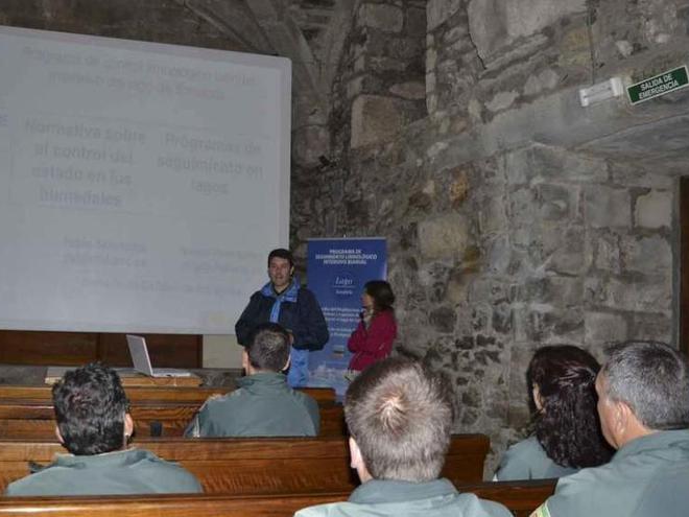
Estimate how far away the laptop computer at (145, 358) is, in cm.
393.2
